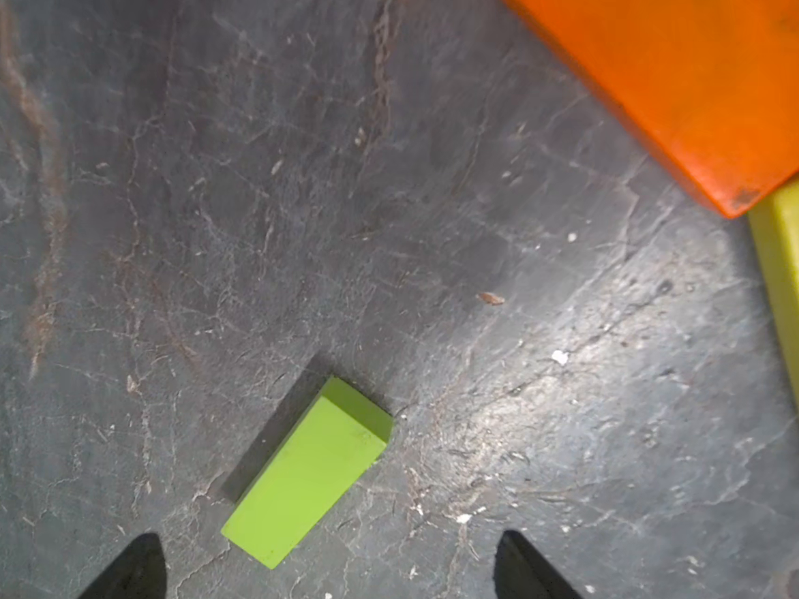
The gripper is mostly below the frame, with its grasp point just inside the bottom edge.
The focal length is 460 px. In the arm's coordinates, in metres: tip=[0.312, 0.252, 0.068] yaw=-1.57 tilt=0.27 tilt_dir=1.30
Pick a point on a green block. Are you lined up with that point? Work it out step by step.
Green block: pixel (337, 441)
Where the gripper would land: (379, 416)
Error right in the image ≈ -0.012 m
Error up in the image ≈ -0.008 m
Image right, in the arm's axes = (cos(yaw), sin(yaw)) = (cos(-1.57), sin(-1.57)) = (0.001, -1.000)
Image up, in the arm's axes = (-sin(yaw), cos(yaw)) = (1.000, 0.001)
Move = error right · image right + error up · image up = -0.012 · (0.001, -1.000) + (-0.008) · (1.000, 0.001) = (-0.008, 0.012) m
New position = tip + move = (0.312, 0.252) + (-0.008, 0.012) = (0.304, 0.264) m
Length of the move = √((-0.008)² + 0.012²) = 0.014 m
Lined up (within 0.02 m)? 0.014 < 0.02, so yes
